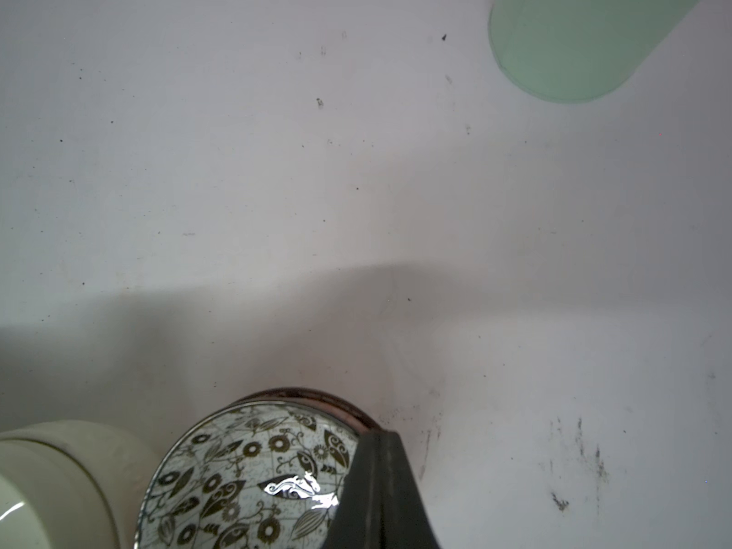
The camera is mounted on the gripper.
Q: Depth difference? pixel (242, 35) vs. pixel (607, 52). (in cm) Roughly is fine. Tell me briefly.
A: About 7 cm.
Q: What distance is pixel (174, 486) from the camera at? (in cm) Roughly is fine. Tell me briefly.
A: 13 cm or so.
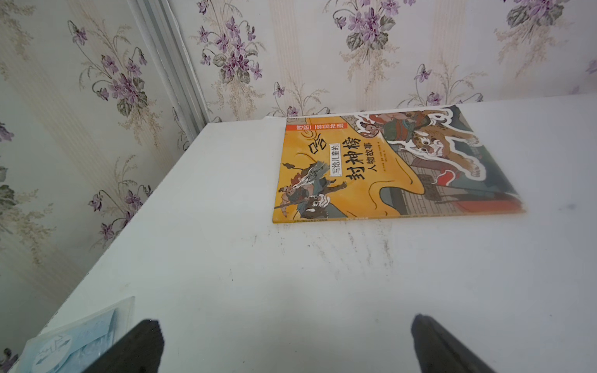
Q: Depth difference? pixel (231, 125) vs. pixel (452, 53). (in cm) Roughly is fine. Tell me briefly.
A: About 7 cm.
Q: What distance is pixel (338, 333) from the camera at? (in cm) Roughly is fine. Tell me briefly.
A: 19 cm or so.
